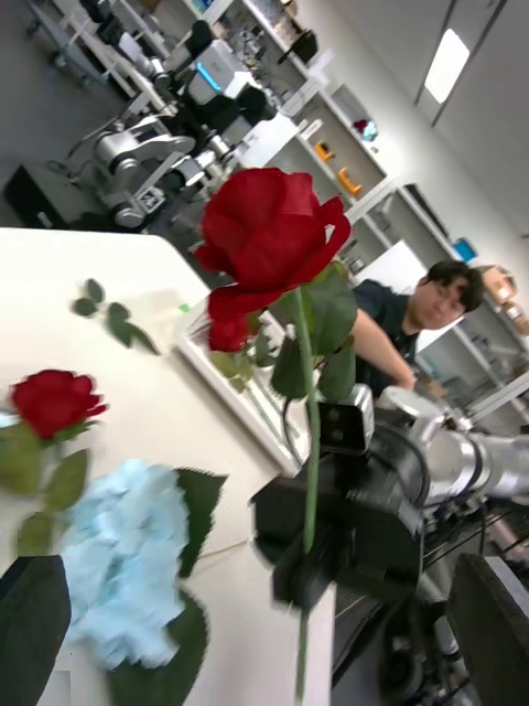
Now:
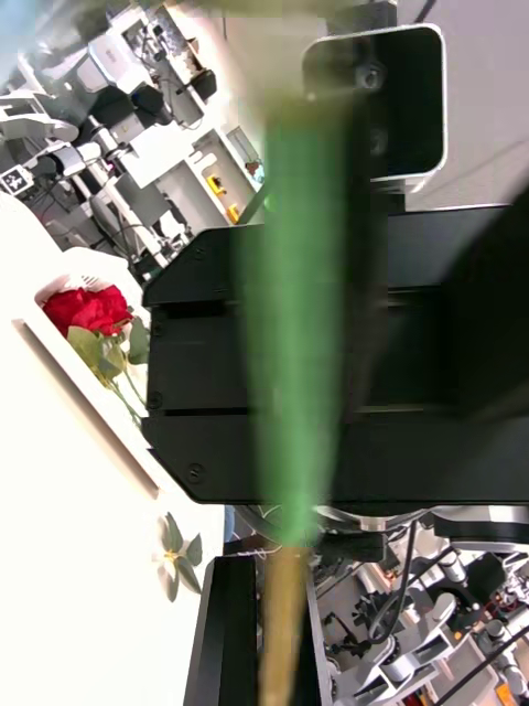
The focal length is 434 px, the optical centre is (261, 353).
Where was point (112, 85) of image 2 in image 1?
[220, 94]
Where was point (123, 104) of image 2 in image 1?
[231, 109]
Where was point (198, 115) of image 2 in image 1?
[302, 81]
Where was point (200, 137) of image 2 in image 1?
[304, 103]
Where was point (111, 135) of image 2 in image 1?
[223, 140]
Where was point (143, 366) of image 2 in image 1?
[267, 366]
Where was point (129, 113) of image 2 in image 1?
[237, 115]
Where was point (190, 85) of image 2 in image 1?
[290, 51]
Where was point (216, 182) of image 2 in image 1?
[324, 148]
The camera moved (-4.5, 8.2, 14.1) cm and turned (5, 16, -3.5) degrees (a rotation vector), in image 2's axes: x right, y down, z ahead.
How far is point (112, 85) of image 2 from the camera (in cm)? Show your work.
Same point in image 1: (220, 94)
Lens distortion: small
Without the rotation = (220, 94) rotated by (-5, -16, 3.5) degrees = (112, 123)
Shift in y = 123 - 85 = 38 px
Pixels from centre = 123 - 353 = -230 px
Depth = (focal length × move down - pixels from centre × move ahead) / shift = (434 × 8.2 - (-230) × 14.1) / 38 = (3558.8 - (-3243)) / 38 = 6801.8 / 38 = 179.0 cm
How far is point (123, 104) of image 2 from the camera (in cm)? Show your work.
Same point in image 1: (231, 109)
Lens distortion: small
Without the rotation = (231, 109) rotated by (-5, -16, 3.5) degrees = (122, 140)
Shift in y = 140 - 104 = 36 px
Pixels from centre = 140 - 353 = -213 px
Depth = (focal length × move down - pixels from centre × move ahead) / shift = (434 × 8.2 - (-213) × 14.1) / 36 = (3558.8 - (-3003.3)) / 36 = 6562.1 / 36 = 182.3 cm
